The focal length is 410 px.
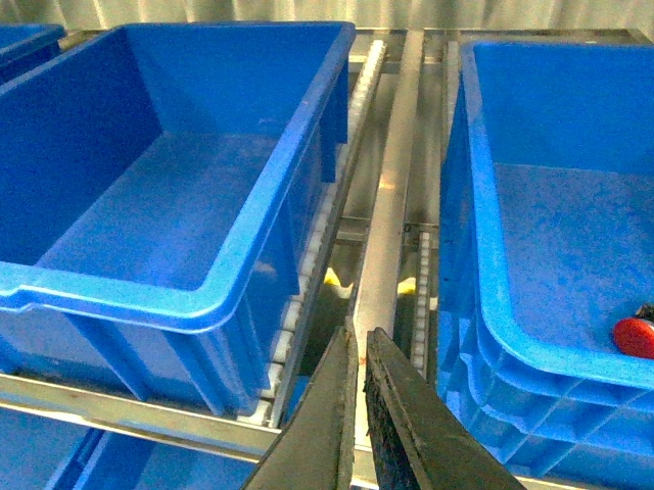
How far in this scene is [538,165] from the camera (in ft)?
1.89

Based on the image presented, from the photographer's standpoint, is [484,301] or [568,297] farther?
[568,297]

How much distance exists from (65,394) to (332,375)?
1.219ft

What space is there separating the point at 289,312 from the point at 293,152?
0.558 feet

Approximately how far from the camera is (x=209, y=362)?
26.7cm

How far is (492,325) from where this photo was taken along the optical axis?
0.618 feet

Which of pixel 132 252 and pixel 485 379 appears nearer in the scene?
pixel 485 379

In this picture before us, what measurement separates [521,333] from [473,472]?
0.14 metres

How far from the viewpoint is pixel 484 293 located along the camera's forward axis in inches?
7.97

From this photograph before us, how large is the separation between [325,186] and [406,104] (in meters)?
0.23

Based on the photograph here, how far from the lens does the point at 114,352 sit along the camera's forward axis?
0.923ft

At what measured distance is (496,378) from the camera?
20.0cm

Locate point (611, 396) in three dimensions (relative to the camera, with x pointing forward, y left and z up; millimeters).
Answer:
(184, -131, -68)

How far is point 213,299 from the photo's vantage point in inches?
8.31

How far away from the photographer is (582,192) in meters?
0.53

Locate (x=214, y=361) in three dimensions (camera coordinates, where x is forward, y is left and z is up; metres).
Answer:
(0.265, 0.073, -0.075)

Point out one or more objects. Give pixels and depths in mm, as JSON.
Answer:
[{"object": "red button", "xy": [636, 335], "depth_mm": 355}]

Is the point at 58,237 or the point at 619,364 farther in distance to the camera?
the point at 58,237
